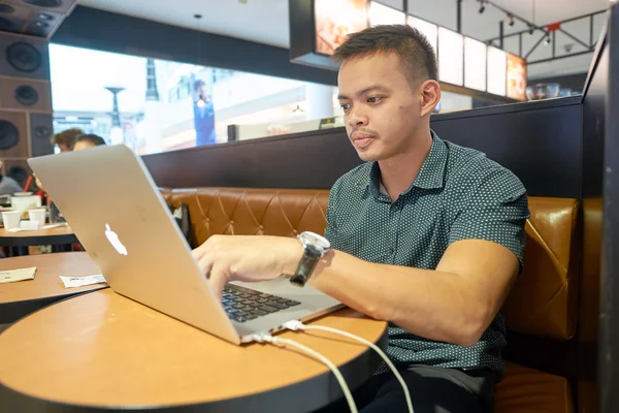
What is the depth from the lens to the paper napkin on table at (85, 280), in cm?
123.4
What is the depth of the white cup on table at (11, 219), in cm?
237.3
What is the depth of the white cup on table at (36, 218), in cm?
251.2
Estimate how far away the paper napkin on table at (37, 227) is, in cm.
239.6
